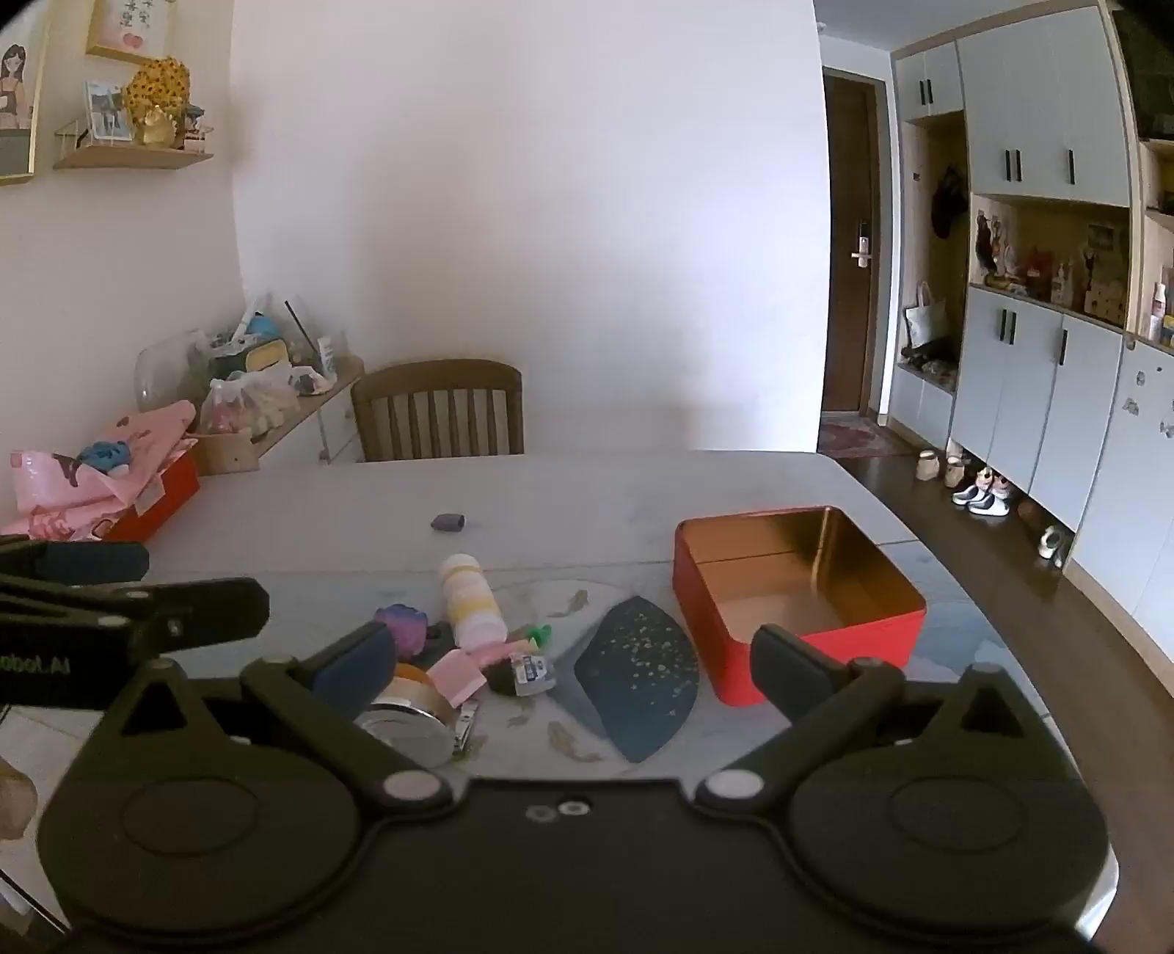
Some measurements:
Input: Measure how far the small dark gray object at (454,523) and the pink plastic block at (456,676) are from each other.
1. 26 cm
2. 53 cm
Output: 1.
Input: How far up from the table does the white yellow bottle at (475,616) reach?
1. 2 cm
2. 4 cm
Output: 2.
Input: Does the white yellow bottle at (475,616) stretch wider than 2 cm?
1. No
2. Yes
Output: 2.
